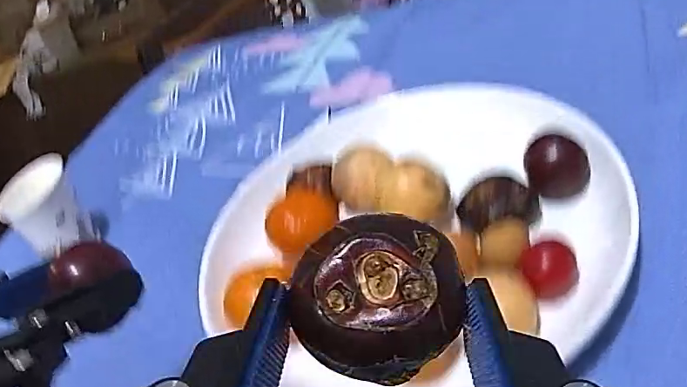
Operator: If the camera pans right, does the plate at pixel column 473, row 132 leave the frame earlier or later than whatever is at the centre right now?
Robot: later
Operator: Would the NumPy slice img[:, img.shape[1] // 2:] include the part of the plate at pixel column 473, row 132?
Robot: yes
